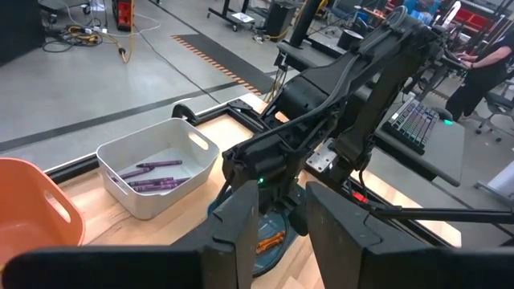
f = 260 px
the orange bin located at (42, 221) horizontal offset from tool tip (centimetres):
left: 32.8
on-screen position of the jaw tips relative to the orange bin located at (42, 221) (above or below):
above
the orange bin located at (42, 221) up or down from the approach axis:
down
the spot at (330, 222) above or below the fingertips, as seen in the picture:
below
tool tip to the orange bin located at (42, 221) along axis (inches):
8.6
